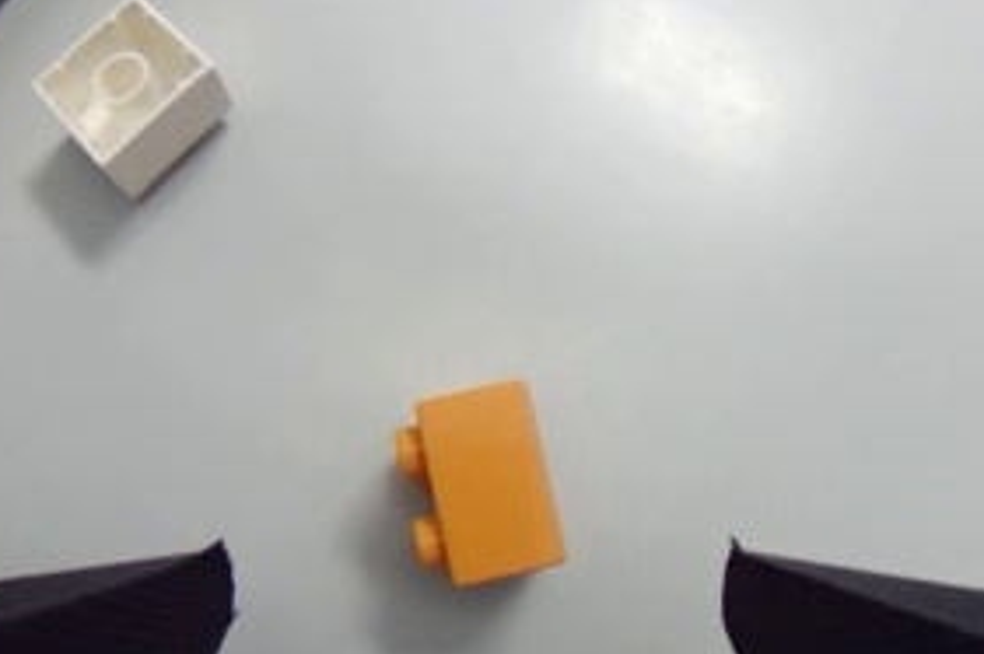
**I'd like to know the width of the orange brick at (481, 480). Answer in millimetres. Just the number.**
20

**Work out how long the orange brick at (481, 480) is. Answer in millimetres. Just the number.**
32

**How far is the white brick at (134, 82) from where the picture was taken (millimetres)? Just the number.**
152

